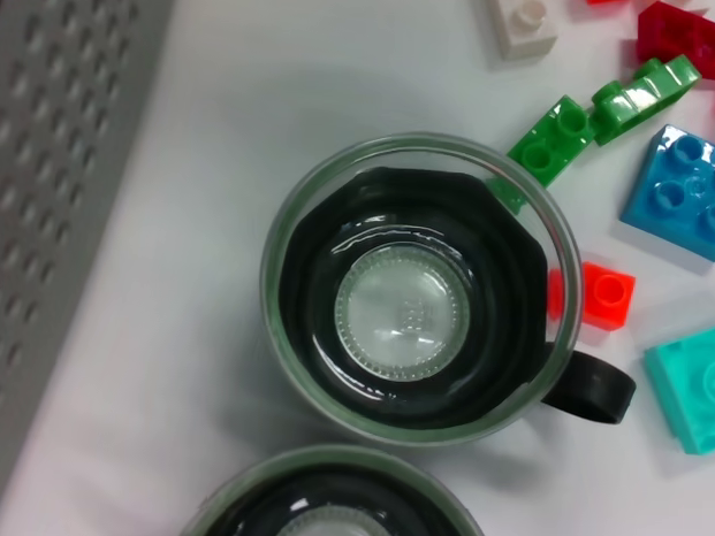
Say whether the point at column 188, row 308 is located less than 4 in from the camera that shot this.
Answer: No.
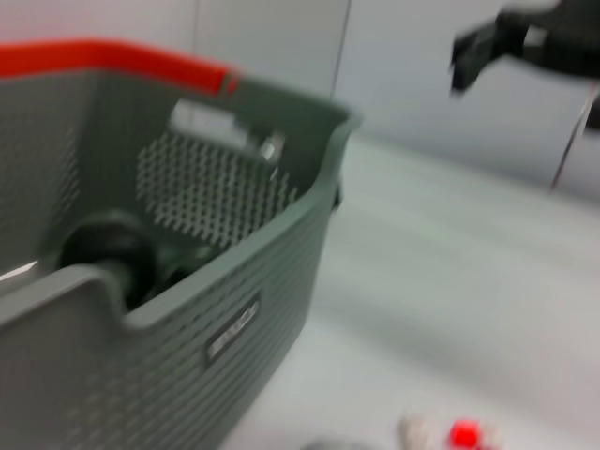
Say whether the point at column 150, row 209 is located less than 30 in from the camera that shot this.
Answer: Yes.
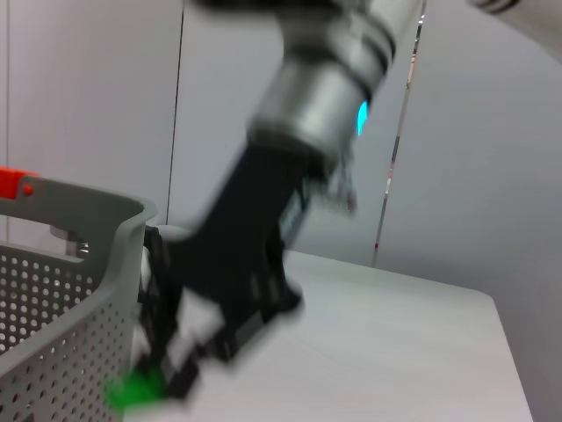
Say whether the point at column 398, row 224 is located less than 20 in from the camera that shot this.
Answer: No.
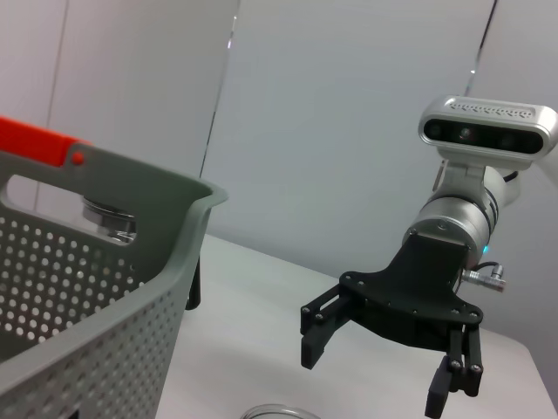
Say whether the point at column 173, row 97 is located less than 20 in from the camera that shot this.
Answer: No.
